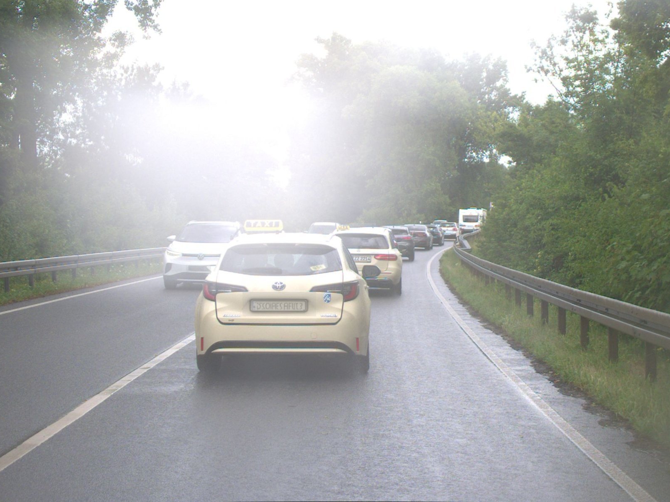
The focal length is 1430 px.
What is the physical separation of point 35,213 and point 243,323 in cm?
2876

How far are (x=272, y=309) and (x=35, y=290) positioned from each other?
55.4 ft

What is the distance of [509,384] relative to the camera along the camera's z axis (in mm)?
14009

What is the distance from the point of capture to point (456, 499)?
795 cm

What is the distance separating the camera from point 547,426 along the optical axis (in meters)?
11.1

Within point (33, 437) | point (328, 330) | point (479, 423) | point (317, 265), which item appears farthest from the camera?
point (317, 265)

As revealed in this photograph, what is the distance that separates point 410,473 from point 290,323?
15.1 ft

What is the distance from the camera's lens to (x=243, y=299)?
13.5 m

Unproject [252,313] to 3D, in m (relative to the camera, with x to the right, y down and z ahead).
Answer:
(-0.78, 0.59, 13.48)

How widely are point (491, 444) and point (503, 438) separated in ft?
1.22

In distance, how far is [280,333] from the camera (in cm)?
1344

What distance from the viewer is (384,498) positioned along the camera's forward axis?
8.10 m

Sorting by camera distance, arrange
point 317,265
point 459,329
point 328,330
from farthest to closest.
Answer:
point 459,329 > point 317,265 > point 328,330

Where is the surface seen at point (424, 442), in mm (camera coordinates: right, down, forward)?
(628, 1339, 10087)

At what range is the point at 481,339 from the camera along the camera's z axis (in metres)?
19.4

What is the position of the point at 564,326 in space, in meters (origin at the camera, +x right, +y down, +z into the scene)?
(3.39, 1.11, 21.21)

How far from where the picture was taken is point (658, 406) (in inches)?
439

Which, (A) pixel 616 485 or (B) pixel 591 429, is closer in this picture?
(A) pixel 616 485

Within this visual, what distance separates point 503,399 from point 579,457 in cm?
344

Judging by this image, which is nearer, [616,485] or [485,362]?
[616,485]

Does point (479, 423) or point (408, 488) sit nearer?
point (408, 488)

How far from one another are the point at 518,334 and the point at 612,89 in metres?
9.92

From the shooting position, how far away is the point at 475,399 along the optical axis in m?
12.8
